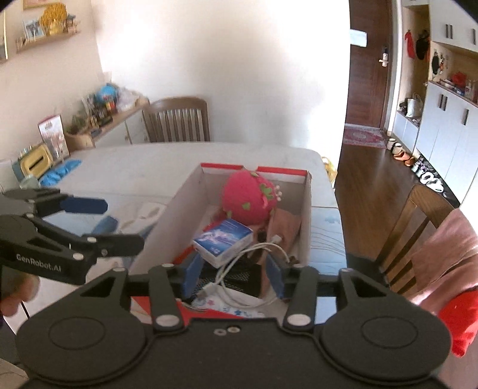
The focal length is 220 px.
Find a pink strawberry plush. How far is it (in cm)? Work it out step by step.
Location: (249, 196)
Endpoints: (225, 184), (270, 212)
Size in pixels = √((270 - 225)² + (212 - 184)²) = 53 px
Physical size ≈ 9.1 cm
Depth = focal length · physical size / size in pixels = 220 · 9.1 / 53 = 37.8 cm
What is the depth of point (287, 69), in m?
1.17
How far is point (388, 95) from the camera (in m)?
2.51
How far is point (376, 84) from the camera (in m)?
2.52
